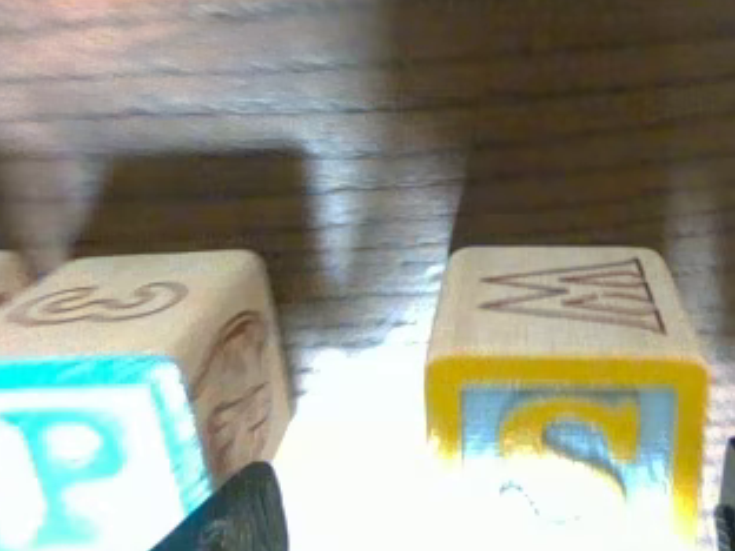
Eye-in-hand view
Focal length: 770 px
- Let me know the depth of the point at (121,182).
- 11.2 centimetres
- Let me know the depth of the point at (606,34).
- 9.1 centimetres
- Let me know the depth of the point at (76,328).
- 9.6 centimetres
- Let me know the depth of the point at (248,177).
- 10.8 centimetres
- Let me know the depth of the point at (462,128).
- 9.9 centimetres
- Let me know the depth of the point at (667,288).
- 8.9 centimetres
